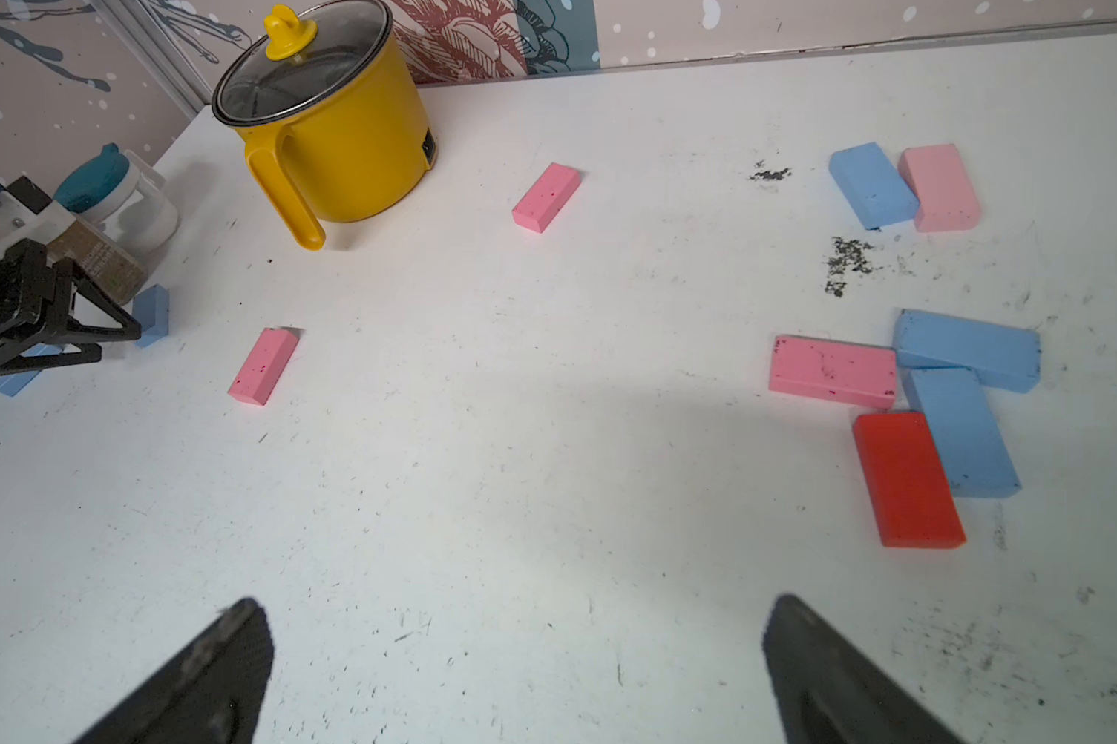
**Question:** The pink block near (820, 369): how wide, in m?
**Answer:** 0.032 m

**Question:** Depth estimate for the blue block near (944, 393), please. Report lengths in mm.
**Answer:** 261 mm

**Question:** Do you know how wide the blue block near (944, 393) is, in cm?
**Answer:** 3.0 cm

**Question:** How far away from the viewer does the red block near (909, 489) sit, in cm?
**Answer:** 24.4 cm

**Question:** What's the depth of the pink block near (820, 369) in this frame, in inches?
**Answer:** 11.2 in

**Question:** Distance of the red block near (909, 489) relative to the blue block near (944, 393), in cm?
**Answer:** 5.5 cm

